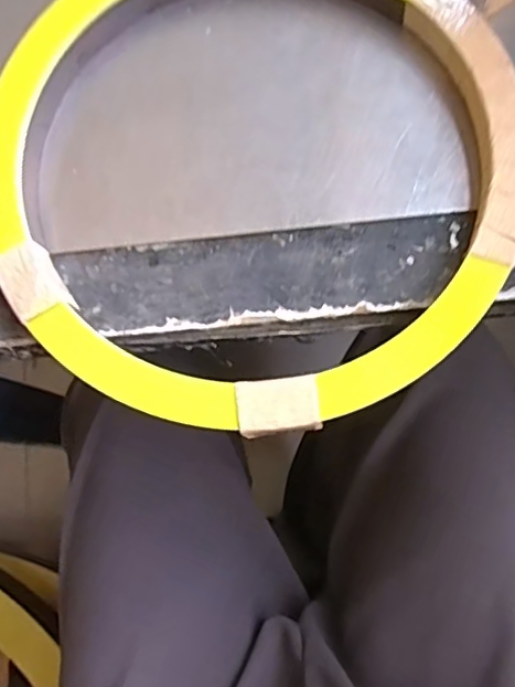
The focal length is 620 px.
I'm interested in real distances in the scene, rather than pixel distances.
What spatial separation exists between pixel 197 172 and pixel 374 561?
309 millimetres

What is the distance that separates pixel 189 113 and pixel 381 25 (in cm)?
9.8

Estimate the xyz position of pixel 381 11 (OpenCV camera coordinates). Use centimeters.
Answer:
(5.9, -15.4, 28.7)

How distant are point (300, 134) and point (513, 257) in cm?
10.9

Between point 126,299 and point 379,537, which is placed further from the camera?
point 379,537

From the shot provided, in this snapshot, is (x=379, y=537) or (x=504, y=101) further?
(x=379, y=537)

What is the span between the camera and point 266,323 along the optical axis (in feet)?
0.85

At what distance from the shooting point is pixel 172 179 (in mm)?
278

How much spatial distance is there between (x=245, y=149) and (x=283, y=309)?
7.5 centimetres

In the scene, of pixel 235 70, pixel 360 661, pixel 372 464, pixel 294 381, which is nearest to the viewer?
pixel 294 381

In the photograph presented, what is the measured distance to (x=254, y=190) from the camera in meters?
0.27

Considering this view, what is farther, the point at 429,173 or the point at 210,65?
the point at 210,65

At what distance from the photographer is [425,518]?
16.60 inches

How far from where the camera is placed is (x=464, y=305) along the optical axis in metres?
0.23

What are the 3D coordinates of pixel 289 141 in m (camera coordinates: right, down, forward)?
(0.016, -0.089, 0.276)

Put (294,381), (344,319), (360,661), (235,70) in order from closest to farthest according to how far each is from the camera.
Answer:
(294,381) < (344,319) < (235,70) < (360,661)

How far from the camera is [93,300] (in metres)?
0.27

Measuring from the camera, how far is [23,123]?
27.7 centimetres

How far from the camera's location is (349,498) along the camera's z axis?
1.603 ft

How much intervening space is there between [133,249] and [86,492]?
10.56 inches

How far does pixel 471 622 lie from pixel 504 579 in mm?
35

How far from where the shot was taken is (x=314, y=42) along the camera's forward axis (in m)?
0.29

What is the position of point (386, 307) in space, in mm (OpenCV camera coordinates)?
(55, -15, 254)
